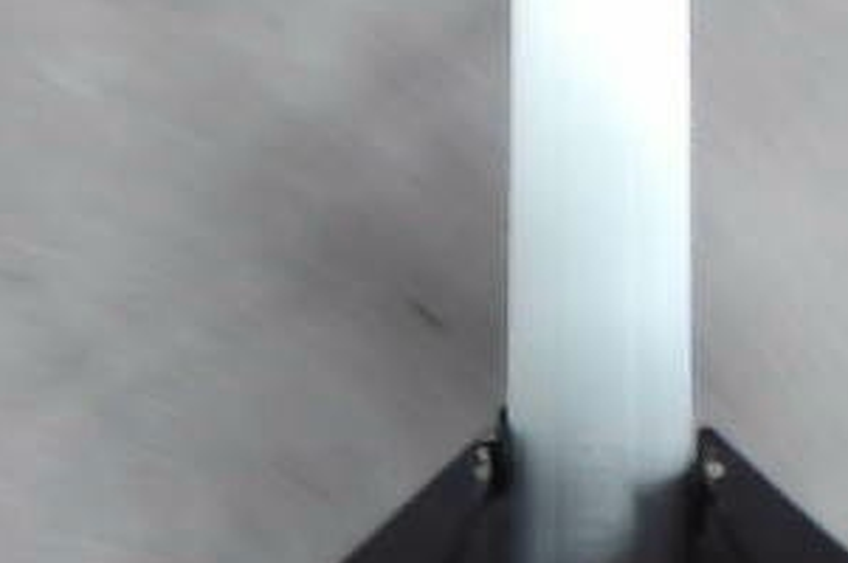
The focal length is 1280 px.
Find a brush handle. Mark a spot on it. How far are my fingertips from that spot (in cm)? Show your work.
Where the fingertips would meet: pixel (597, 474), depth ≈ 13.3 cm
Brush handle: pixel (598, 105), depth ≈ 11.5 cm
Ahead = object depth − fingertip depth = 11.5 − 13.3 = -1.8 cm
Right of the fingertips ≈ 0.0 cm
Down from the fingertips ≈ -3.7 cm
Total distance = √(ahead² + right² + down²) = √((-1.8)² + 0.0² + (-3.7)²) = 4.1 cm
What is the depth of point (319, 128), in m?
0.36
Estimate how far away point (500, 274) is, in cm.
34.1
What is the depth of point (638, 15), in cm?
11.6
